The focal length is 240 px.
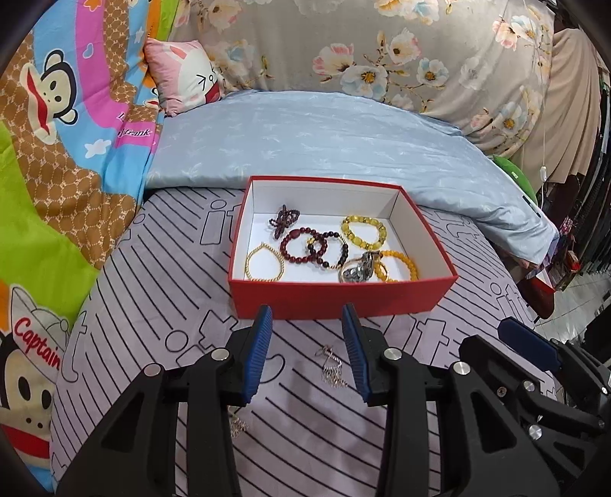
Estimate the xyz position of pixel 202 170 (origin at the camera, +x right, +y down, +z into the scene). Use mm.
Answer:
(-179, -135, 366)

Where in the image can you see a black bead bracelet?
[329,250]

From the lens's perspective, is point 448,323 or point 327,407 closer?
point 327,407

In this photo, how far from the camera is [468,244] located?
0.352 metres

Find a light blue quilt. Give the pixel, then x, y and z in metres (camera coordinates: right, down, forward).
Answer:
(325, 134), at (0.051, -0.295, 0.558)

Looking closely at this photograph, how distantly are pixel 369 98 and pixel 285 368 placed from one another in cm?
117.5

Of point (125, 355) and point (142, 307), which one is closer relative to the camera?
point (125, 355)

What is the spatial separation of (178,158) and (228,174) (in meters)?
0.143

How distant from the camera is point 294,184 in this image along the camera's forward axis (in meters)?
0.324

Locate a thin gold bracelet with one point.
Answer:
(264, 263)

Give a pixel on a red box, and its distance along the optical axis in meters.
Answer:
(336, 296), 0.204 meters

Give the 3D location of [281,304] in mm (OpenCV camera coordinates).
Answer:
(-22, 51, 209)

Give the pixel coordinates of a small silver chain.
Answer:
(331, 368)

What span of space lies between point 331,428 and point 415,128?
1050 millimetres

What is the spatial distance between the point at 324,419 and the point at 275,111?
2.704ft

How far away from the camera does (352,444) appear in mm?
148

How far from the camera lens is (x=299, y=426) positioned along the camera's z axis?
0.520ft

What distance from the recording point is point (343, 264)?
29.2 centimetres

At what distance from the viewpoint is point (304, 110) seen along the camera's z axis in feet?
2.417

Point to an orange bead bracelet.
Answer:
[397, 266]

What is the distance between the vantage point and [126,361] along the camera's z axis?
0.545 ft

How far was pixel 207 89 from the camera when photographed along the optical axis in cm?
72.9

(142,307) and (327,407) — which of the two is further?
(142,307)
